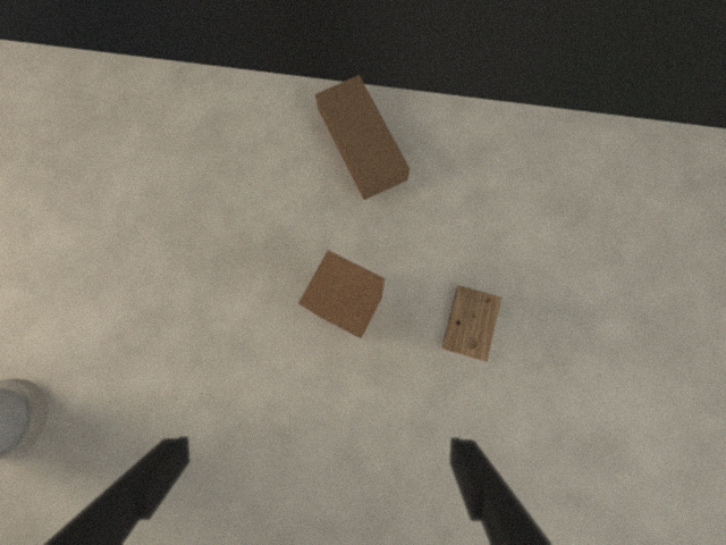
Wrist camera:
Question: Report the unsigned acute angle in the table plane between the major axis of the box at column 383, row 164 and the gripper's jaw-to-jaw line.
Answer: Around 64°

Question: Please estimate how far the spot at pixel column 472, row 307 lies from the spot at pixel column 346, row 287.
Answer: Around 19.4 centimetres

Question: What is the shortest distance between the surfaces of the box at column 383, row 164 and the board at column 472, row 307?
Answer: Around 15.5 centimetres

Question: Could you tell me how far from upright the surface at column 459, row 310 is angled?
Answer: Around 89°

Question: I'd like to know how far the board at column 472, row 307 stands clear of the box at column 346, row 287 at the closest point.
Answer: Around 8.7 centimetres

